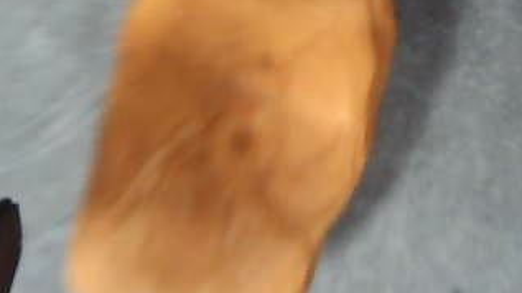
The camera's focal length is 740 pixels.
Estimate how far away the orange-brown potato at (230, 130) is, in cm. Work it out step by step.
Physical size ≈ 4.7 cm
Endpoints: (108, 101), (364, 162)
Size in the image = √((364 − 108)² + (162 − 101)²) = 263 px
Distance from the camera = focal length × physical size / size in the image = 740 × 4.7 / 263 = 13.2 cm
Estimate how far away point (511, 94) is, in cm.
16.5
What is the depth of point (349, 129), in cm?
12.5
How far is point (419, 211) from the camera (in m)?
0.171
